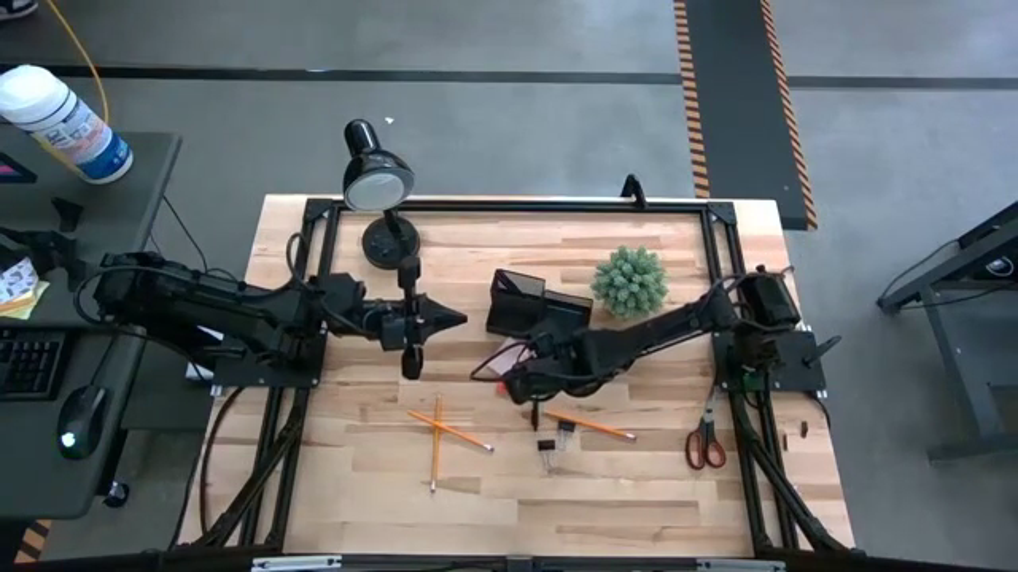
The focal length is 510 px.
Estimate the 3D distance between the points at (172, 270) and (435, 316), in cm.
36.8
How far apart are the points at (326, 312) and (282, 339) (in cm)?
26.1
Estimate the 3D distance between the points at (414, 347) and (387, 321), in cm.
10.5
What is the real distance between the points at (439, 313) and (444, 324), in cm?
2.0
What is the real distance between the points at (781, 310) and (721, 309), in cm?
8.4
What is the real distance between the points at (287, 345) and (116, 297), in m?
0.268
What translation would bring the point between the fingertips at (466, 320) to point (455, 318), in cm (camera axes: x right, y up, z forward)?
-1.6, 0.3, -1.0
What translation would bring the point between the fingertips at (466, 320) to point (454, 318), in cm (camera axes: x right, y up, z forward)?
-1.9, 0.3, -1.0
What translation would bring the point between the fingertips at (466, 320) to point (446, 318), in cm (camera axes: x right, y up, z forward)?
-3.1, 0.3, -1.3
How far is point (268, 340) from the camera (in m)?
0.881
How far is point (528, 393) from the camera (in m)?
0.759
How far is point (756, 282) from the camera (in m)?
0.703
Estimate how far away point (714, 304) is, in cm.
66.4
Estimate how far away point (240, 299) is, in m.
0.735
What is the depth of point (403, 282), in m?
0.750
